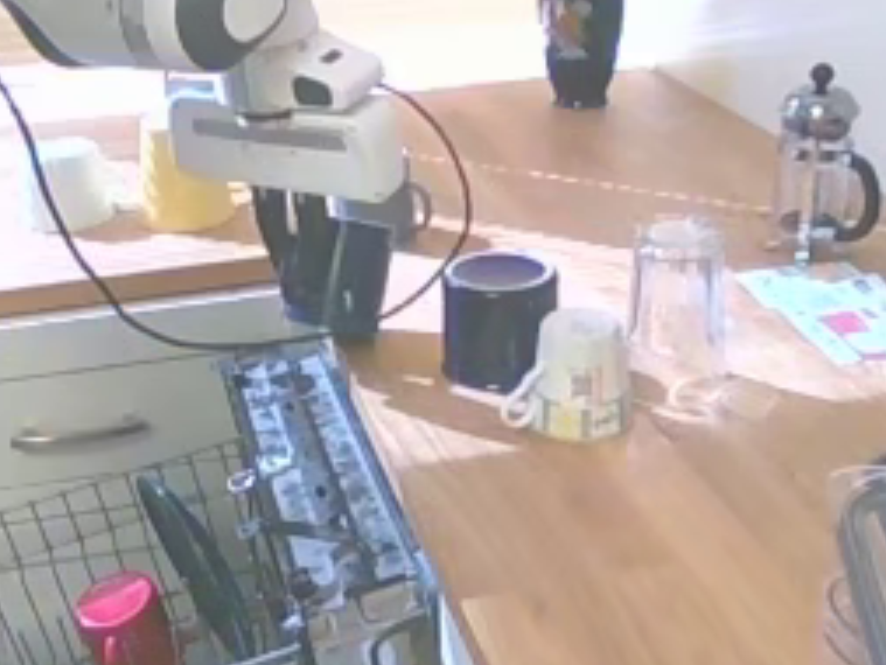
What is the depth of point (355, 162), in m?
1.025
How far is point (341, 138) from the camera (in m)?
1.021
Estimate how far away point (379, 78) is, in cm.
102.1
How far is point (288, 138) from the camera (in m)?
1.051
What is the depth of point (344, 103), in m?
0.989
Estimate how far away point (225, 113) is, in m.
1.069
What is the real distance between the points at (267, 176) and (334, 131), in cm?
8.3
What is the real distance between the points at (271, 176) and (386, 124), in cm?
10.9
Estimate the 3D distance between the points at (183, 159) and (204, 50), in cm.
21.8
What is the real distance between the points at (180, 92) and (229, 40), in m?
0.182
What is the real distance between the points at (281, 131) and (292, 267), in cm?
13.0
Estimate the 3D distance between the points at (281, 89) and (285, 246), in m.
0.158
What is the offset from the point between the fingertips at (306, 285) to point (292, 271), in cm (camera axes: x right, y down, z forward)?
-1.1, -1.1, -0.9
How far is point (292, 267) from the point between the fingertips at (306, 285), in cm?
2.1
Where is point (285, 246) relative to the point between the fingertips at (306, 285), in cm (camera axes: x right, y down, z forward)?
-1.6, -3.1, -2.4
